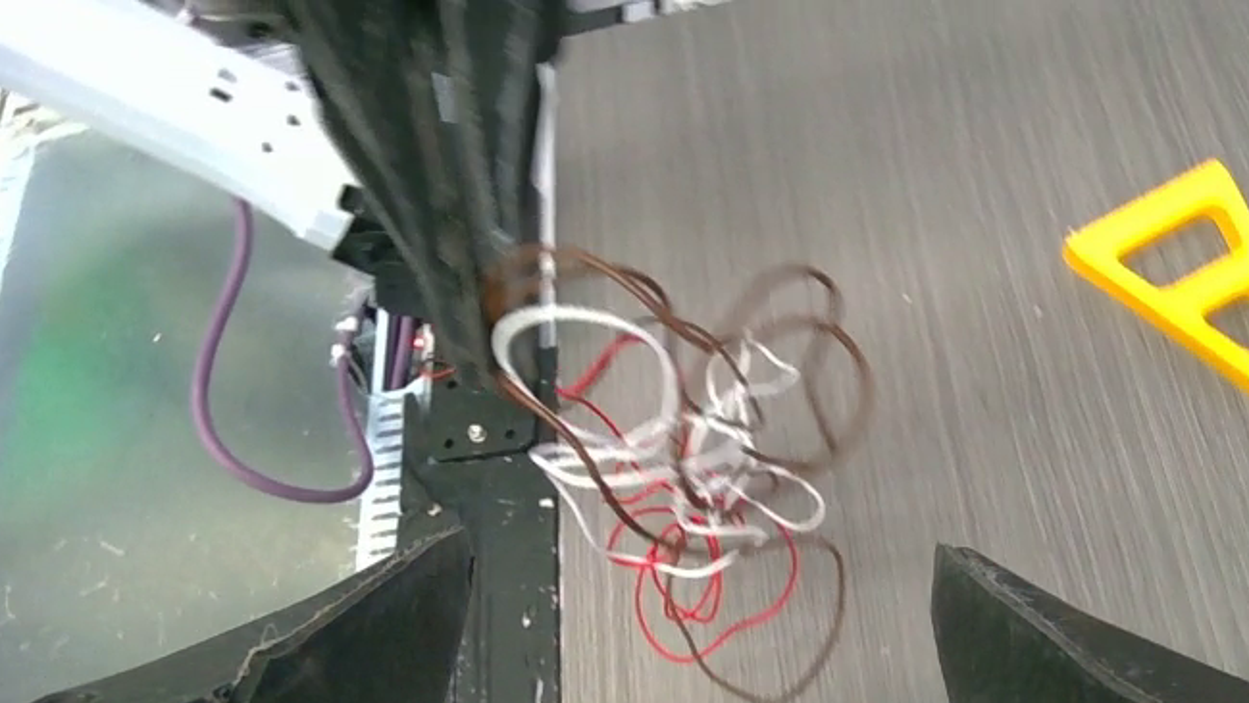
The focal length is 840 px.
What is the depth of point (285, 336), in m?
0.574
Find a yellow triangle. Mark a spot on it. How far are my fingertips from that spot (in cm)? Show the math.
Where the fingertips would meet: pixel (695, 559), depth ≈ 14.9 cm
Yellow triangle: pixel (1192, 197), depth ≈ 45.7 cm
Ahead = object depth − fingertip depth = 45.7 − 14.9 = 30.8 cm
Right of the fingertips ≈ 26.8 cm
Down from the fingertips ≈ -16.5 cm
Distance = √(ahead² + right² + down²) = √(30.8² + 26.8² + (-16.5)²) = 44.0 cm
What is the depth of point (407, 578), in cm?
12.2
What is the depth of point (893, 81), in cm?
54.3
